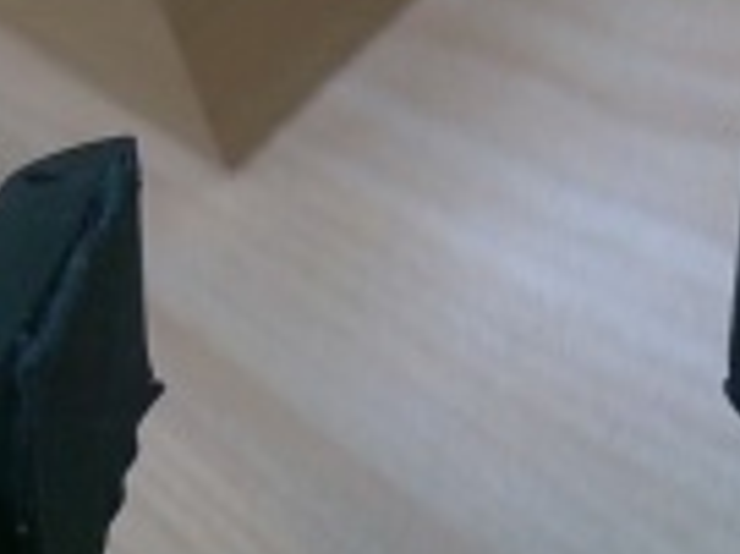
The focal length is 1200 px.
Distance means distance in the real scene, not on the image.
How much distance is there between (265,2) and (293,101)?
23 mm

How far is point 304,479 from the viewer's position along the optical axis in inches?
6.56

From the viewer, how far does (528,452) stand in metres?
0.16

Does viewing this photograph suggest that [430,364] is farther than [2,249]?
Yes

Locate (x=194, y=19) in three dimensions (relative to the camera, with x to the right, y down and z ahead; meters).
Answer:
(-0.025, -0.037, 0.169)

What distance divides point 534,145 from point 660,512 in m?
0.06

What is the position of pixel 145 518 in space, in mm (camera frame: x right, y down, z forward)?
(-31, 33, 167)

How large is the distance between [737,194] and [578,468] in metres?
0.05

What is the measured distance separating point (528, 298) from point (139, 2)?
71 millimetres

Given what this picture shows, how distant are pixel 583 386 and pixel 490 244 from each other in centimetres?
2.7

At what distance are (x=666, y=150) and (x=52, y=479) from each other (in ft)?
0.44

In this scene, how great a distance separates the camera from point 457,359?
17.3cm

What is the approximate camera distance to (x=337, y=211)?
0.621 feet

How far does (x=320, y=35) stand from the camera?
193mm

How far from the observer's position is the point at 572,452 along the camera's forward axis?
0.16 metres

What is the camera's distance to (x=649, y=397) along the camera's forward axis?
0.17 meters

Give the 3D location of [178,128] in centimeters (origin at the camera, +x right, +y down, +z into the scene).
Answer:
(-3.2, -2.5, 19.6)

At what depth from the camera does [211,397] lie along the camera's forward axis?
0.575 ft

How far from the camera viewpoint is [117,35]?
0.18 m
